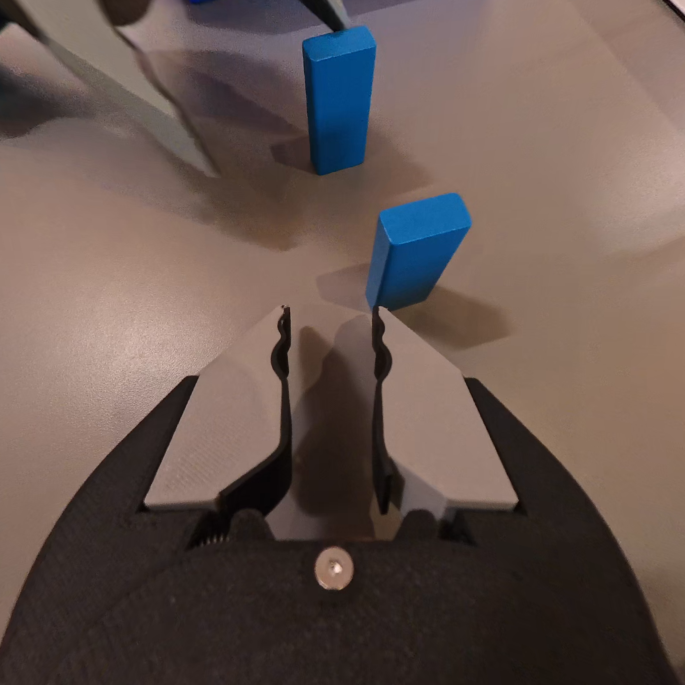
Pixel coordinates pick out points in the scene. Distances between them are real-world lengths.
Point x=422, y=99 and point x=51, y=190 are 23.2 centimetres apart.
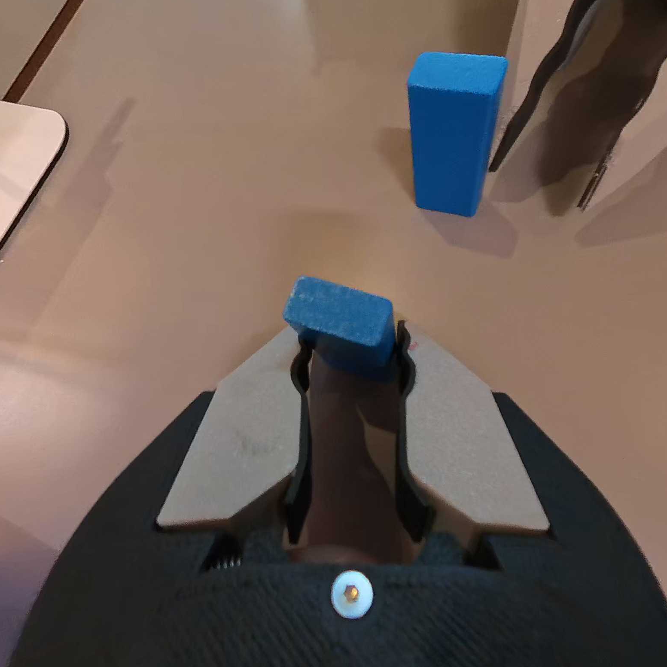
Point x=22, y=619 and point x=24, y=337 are 14.4 centimetres apart.
